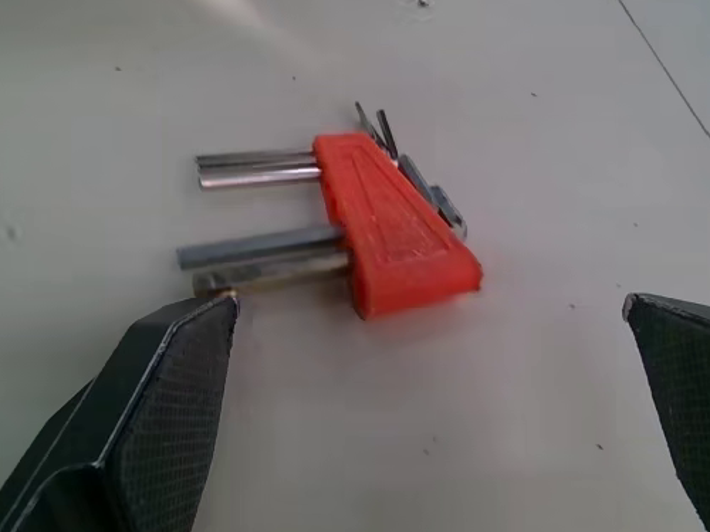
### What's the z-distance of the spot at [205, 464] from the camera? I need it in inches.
About 3.2 in

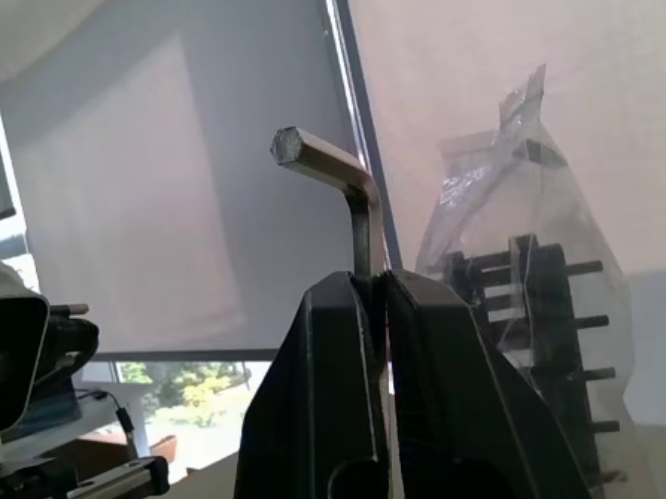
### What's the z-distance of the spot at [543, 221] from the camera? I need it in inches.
About 16.6 in

